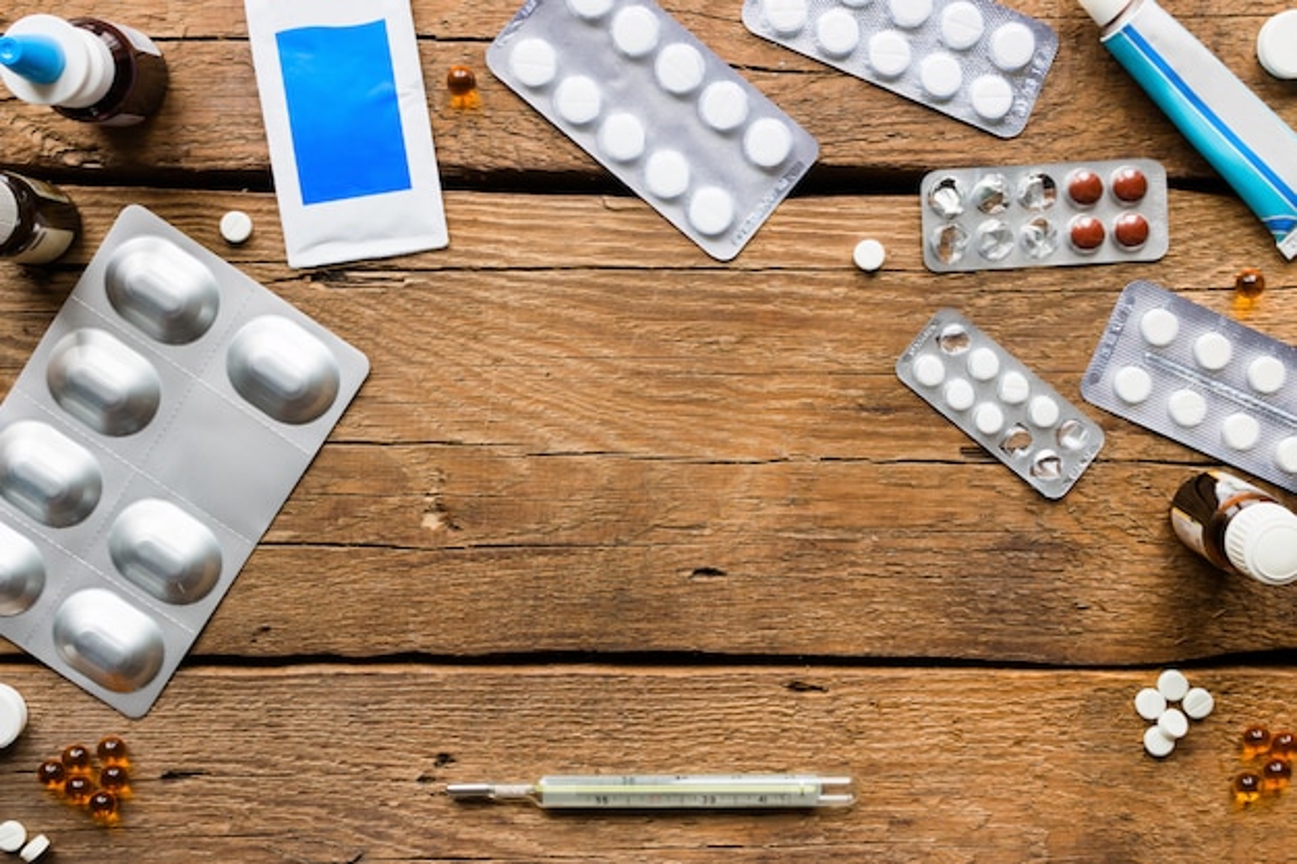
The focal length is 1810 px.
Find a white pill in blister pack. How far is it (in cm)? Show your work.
Pixel: (999, 402)
Edge pixels: (916, 336), (1082, 471)
Span in pixels = √((1082 - 916)² + (471 - 336)²) = 214 px
Physical span ≈ 6.6 cm
Depth = focal length × physical span / span in pixels = 1810 × 6.6 / 214 = 55.8 cm
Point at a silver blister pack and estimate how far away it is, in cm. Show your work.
Pixel: (1045, 214)
Edge pixels: (923, 222), (1165, 208)
Span in pixels = √((1165 - 923)² + (222 - 208)²) = 242 px
Physical span ≈ 7.5 cm
Depth = focal length × physical span / span in pixels = 1810 × 7.5 / 242 = 56.1 cm
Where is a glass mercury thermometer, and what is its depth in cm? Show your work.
Pixel: (666, 792)
Edge pixels: (446, 792), (848, 792)
Span in pixels = 848 - 446 = 402 px
Physical span ≈ 12.5 cm
Depth = focal length × physical span / span in pixels = 1810 × 12.5 / 402 = 56.3 cm
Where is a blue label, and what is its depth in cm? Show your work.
Pixel: (342, 112)
Edge pixels: (328, 27), (359, 195)
Span in pixels = √((359 - 328)² + (195 - 27)²) = 171 px
Physical span ≈ 5.2 cm
Depth = focal length × physical span / span in pixels = 1810 × 5.2 / 171 = 55.0 cm
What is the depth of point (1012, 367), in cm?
56.5
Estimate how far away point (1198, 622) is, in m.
0.571
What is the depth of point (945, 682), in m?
0.570
